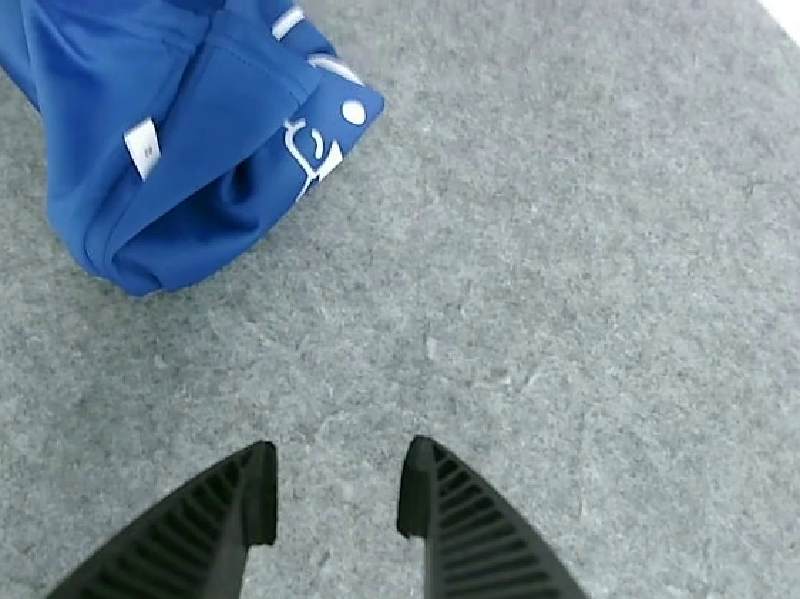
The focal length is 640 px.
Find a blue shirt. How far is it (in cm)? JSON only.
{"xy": [174, 128], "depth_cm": 24.5}
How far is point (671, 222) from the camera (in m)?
0.323
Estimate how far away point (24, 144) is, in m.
0.281
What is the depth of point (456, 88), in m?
0.319
